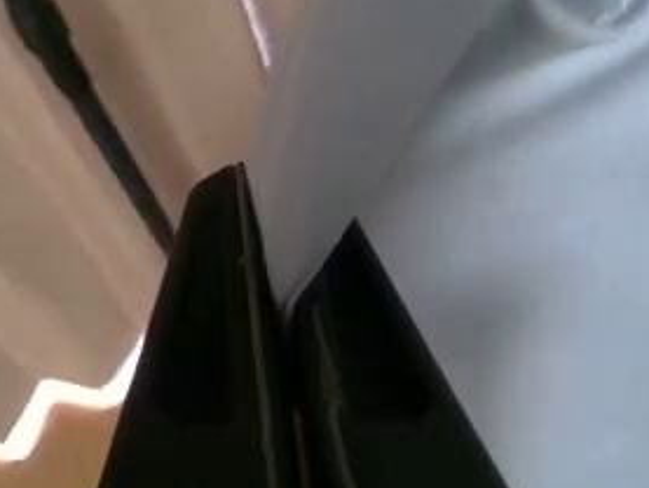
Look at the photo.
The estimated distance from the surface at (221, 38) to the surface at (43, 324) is 51.4 centimeters.
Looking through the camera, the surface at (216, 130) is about 93.7 centimeters away.
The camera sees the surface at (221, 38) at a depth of 80.7 centimeters.
